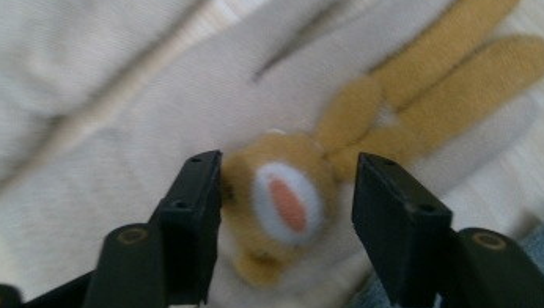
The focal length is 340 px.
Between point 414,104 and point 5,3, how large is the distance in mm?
144

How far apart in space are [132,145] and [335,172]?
0.244 ft

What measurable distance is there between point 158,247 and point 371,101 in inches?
3.39

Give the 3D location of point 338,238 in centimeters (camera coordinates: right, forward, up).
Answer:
(2.4, 12.6, -3.1)

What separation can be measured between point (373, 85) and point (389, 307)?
0.249 feet

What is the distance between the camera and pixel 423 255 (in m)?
0.069

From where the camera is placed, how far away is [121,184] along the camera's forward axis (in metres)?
0.124

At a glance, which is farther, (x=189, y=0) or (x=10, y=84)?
(x=189, y=0)

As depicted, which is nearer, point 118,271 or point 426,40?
point 118,271

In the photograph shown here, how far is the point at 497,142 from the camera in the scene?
0.440 ft

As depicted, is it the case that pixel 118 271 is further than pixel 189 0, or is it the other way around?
pixel 189 0

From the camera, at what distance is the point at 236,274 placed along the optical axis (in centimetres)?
12.0

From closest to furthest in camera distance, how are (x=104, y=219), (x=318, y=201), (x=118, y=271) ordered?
(x=118, y=271) < (x=318, y=201) < (x=104, y=219)

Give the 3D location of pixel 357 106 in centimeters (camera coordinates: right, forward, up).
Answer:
(2.9, 11.7, 1.6)

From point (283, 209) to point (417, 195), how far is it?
0.038 m

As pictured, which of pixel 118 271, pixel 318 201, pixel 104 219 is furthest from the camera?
pixel 104 219

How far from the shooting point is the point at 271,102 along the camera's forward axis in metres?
0.132

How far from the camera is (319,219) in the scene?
10.1 cm

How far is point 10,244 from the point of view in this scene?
12.3 cm

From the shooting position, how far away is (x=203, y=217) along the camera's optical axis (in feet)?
0.231

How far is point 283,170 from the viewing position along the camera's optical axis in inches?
3.98

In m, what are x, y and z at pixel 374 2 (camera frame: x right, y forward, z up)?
(0.041, 0.136, 0.060)
